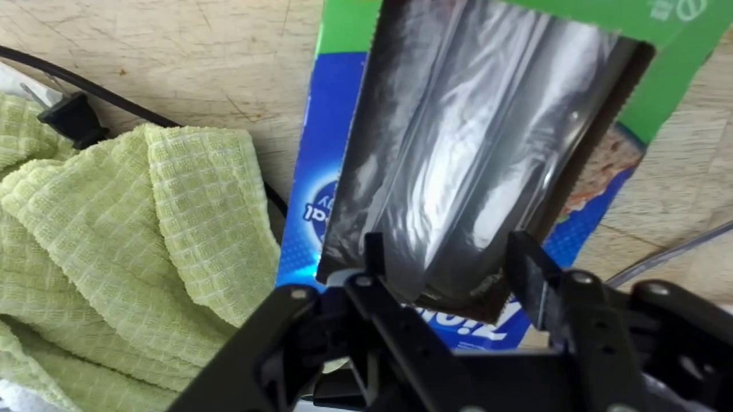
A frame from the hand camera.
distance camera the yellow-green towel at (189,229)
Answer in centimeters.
The camera is 24.2 cm from the yellow-green towel at (189,229).
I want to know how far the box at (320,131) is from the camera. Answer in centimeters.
Estimated at 16.4 cm.
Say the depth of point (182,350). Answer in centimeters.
26.6 cm from the camera.
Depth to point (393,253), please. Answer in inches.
That's 7.6 in.
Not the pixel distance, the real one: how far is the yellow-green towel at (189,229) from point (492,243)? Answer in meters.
Estimated: 0.168 m.
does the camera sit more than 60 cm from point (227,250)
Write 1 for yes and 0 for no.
0
